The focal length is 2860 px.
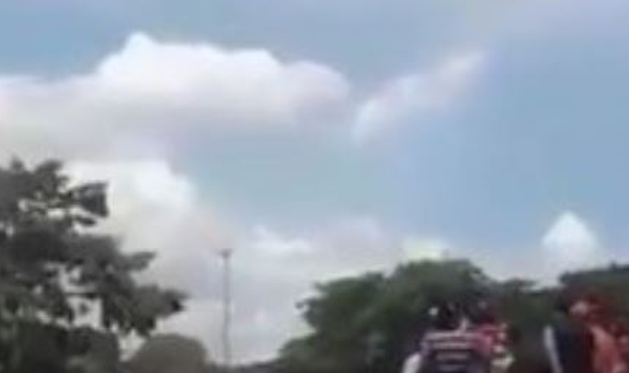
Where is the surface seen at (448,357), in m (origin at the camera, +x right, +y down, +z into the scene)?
(0.98, 1.26, 21.16)

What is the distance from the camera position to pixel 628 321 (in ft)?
86.7

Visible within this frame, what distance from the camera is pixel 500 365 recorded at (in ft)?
69.1

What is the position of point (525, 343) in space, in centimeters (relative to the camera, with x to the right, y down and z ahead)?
(151, 113, 2063)

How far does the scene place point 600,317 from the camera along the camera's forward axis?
19.8 m

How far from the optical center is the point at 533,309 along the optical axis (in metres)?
42.0

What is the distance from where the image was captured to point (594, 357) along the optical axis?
18.9m

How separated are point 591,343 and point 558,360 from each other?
0.86 ft

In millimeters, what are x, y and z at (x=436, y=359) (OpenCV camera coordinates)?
(906, 1286, 21358)

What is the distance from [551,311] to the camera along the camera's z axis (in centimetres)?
2538

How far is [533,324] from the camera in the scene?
82.0ft

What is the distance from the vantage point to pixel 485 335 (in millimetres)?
21615

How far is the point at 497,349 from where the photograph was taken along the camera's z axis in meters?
21.4
